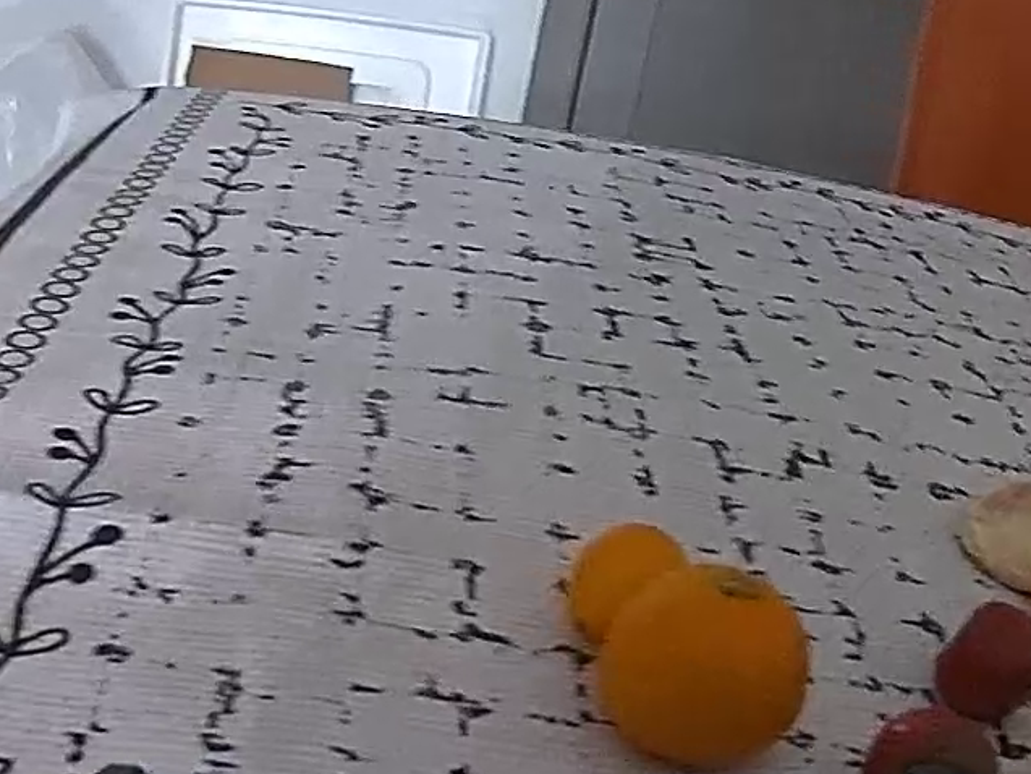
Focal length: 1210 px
Sliding the orange at pixel <706, 658> straight sideways out of the frame, which way is the shorter trip, left or right?
A. right
B. left
Answer: A
If a spotlight sweeping sideways lit the orange at pixel <706, 658> first and then the red fruit at pixel <931, 724>, which way was it moving, left or right?
A. left
B. right
Answer: B
